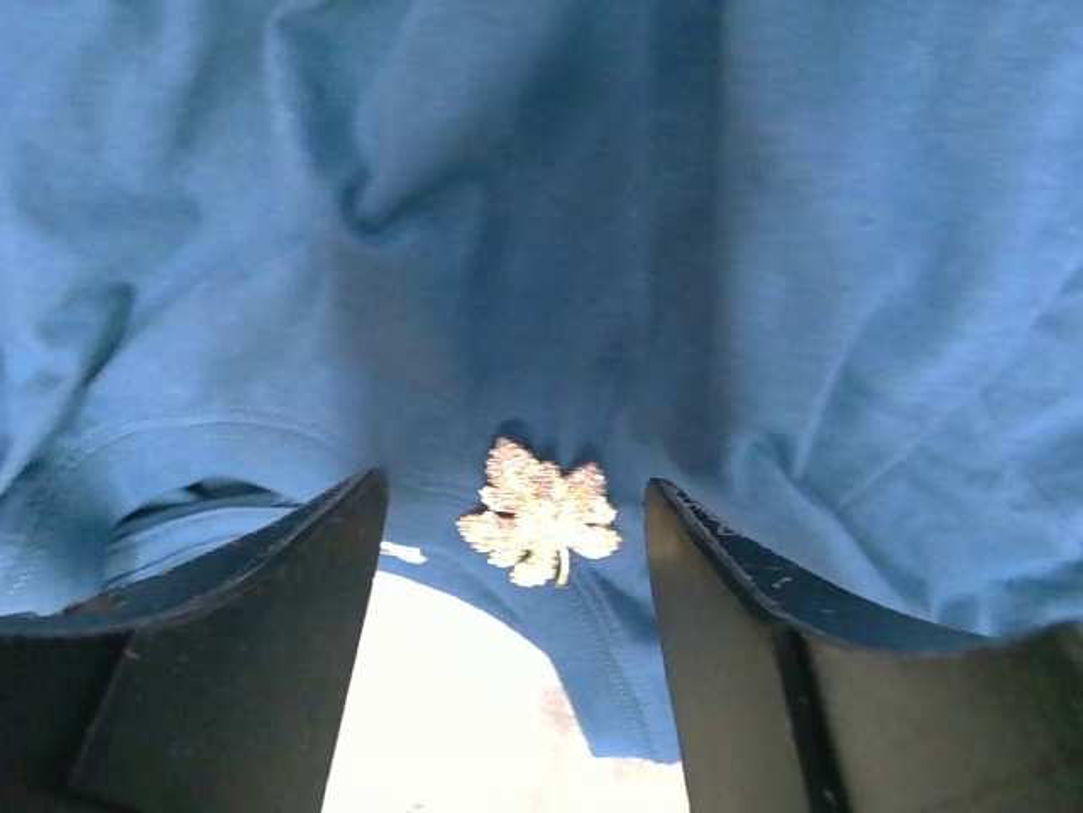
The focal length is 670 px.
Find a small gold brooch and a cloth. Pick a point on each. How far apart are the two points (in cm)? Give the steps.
Small gold brooch: pixel (544, 515), depth ≈ 17.1 cm
Cloth: pixel (738, 249), depth ≈ 11.3 cm
Difference in the image plane ≈ 6.4 cm
Depth difference = 17.1 − 11.3 = 5.8 cm
Total distance = √(difference in the image plane² + depth difference²) = √(6.4² + 5.8²) = 8.6 cm
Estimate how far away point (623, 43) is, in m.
0.124
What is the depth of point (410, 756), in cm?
21.9
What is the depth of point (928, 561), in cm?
19.3
